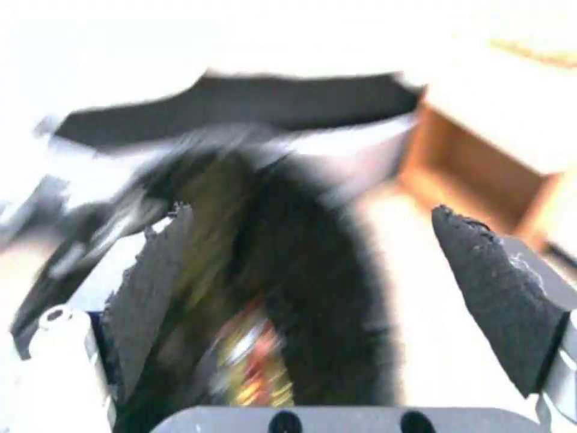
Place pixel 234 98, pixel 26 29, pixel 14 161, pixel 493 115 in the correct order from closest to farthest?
pixel 26 29 → pixel 14 161 → pixel 234 98 → pixel 493 115

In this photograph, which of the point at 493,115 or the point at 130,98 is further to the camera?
the point at 493,115

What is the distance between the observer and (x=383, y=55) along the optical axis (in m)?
0.741

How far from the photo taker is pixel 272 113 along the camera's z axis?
726 mm

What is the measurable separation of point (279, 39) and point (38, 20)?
415mm

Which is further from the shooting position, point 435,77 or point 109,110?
point 435,77

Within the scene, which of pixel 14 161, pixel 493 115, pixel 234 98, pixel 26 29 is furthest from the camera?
pixel 493 115

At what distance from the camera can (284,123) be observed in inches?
29.81

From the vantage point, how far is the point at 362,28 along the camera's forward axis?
699mm

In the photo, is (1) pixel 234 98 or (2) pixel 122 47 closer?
(2) pixel 122 47

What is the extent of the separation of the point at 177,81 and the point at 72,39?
16.3 cm

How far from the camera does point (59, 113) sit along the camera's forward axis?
1.574 ft

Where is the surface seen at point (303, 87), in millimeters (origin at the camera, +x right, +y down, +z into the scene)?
(35, -245, 737)

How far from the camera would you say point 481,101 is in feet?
2.663

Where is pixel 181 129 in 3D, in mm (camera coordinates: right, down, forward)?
(-230, -140, 624)

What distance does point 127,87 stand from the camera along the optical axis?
20.05 inches

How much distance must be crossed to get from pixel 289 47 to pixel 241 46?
0.120m

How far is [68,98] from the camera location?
0.479m

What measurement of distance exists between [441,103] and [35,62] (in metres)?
0.956

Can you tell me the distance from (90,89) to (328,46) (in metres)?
0.514

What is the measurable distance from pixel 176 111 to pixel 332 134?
45.4cm

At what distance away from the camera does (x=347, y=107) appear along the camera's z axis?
844mm

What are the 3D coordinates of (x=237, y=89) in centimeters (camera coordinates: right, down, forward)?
(-11.6, -21.2, 64.9)
